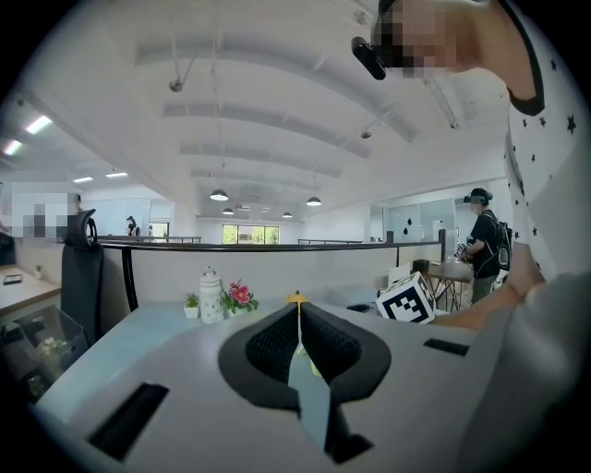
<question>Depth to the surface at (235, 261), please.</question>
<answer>0.58 metres</answer>
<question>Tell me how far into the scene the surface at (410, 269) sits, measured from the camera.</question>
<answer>1.16 metres</answer>
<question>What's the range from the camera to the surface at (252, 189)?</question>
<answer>5.92 metres</answer>
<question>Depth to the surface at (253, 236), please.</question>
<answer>6.32 metres</answer>
